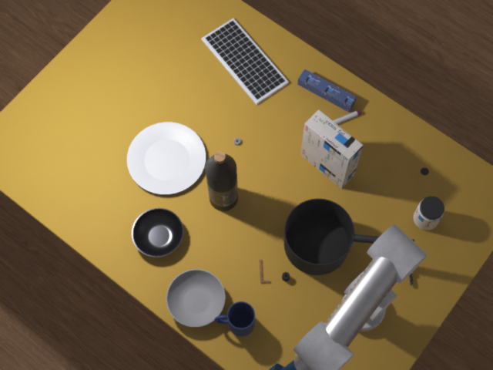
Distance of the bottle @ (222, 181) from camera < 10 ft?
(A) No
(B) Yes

B

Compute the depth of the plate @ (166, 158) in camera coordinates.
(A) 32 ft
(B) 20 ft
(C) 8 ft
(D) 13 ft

C

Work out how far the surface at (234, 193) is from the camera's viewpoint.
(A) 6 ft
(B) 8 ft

B

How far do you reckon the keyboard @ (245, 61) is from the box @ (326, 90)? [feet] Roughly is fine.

1 ft

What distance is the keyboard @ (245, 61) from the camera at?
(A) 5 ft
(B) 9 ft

B

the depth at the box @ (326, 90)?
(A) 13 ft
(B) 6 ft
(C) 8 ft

C

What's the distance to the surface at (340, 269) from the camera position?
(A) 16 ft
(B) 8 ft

B

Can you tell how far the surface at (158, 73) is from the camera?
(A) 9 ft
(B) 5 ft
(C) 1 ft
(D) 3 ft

A

